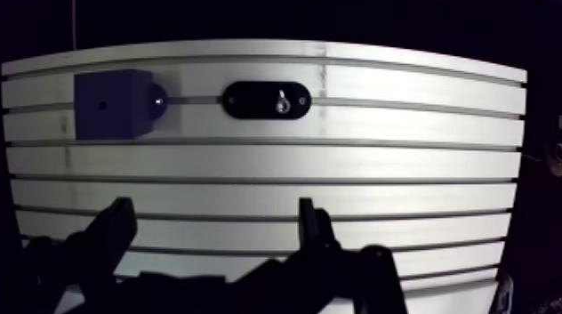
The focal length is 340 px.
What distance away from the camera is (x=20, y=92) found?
1.251 ft

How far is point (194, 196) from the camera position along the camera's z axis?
0.424 m

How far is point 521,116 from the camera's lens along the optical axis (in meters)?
0.435

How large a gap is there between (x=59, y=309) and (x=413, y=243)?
0.567 metres

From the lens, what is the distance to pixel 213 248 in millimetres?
438

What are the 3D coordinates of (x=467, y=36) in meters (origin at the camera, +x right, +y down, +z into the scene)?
(0.785, -0.515, 1.218)

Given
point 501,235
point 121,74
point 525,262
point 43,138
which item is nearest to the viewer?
point 121,74

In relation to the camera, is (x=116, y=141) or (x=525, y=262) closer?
(x=116, y=141)

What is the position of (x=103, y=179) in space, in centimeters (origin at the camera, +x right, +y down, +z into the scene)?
(-24.1, 2.9, 41.9)

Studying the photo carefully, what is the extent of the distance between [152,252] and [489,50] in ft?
4.869

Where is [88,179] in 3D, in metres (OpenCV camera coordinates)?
(-0.266, 0.029, 0.417)

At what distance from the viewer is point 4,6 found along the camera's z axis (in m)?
0.647

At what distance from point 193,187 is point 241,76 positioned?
0.151m

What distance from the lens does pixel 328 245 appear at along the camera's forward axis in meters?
0.121

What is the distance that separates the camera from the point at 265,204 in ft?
1.413

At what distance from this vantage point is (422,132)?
42.4 centimetres

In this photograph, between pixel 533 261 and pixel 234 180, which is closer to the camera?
pixel 234 180

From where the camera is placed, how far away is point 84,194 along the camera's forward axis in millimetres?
415

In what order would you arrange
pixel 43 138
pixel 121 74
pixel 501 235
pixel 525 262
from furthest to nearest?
pixel 525 262, pixel 501 235, pixel 43 138, pixel 121 74

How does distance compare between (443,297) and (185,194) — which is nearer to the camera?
(185,194)

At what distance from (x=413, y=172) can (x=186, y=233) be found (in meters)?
0.313

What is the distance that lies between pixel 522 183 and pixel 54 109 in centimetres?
199.4

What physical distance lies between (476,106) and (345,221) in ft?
0.816
